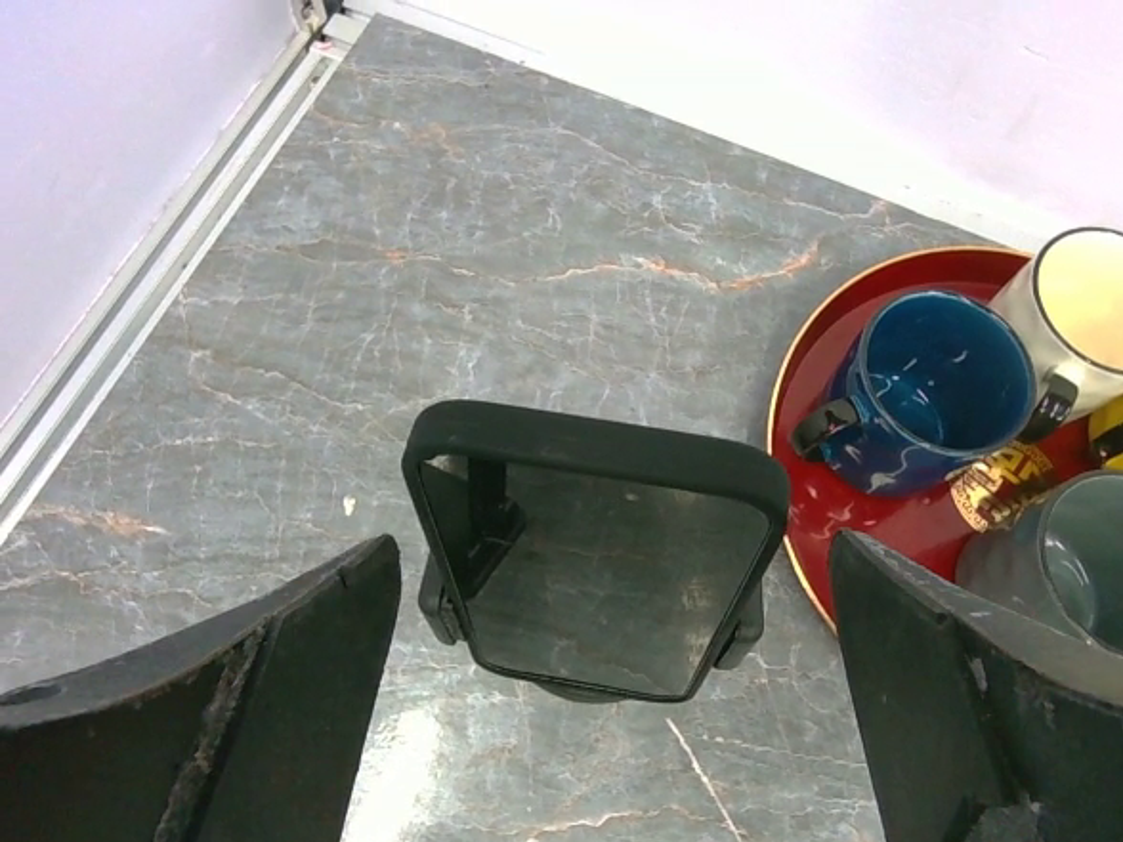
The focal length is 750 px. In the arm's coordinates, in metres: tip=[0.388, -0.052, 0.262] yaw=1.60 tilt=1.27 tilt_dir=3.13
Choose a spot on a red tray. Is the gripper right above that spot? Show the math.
Red tray: at (927, 526)
Spot straight below the gripper: (601, 586)
Error right in the image ~ 0.205 m
Error up in the image ~ 0.088 m
Image right, in the arm's axes = (cos(yaw), sin(yaw)) = (cos(1.60), sin(1.60)) = (-0.029, 1.000)
Image up, in the arm's axes = (-sin(yaw), cos(yaw)) = (-1.000, -0.029)
Move = error right * image right + error up * image up = 0.205 * (-0.029, 1.000) + 0.088 * (-1.000, -0.029) = (-0.094, 0.202) m
New position = tip + move = (0.388, -0.052) + (-0.094, 0.202) = (0.294, 0.150) m
Distance to move = sqrt((-0.094)**2 + 0.202**2) = 0.223 m
Lined up (within 0.02 m)? 0.223 >= 0.02, so no
